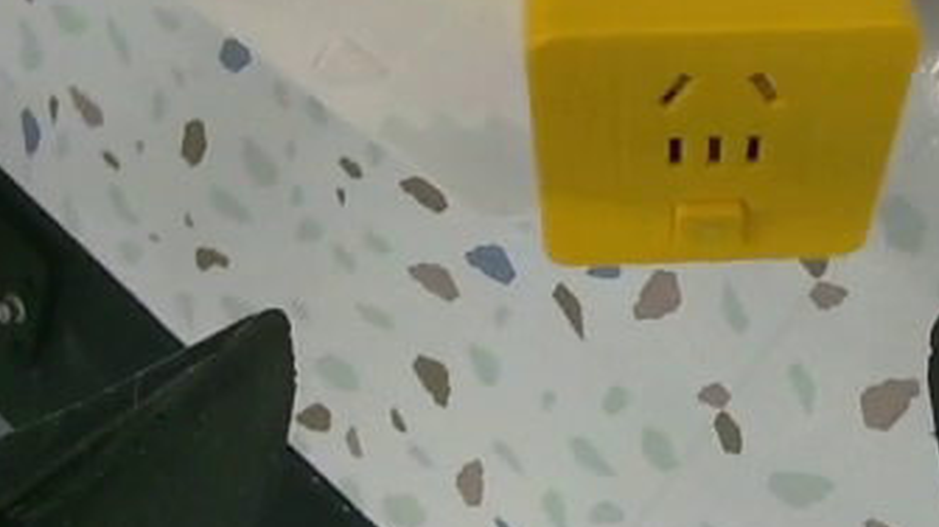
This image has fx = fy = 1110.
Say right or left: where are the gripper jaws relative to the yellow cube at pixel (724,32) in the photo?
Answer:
left
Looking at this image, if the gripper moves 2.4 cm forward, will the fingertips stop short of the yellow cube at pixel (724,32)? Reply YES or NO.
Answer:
YES
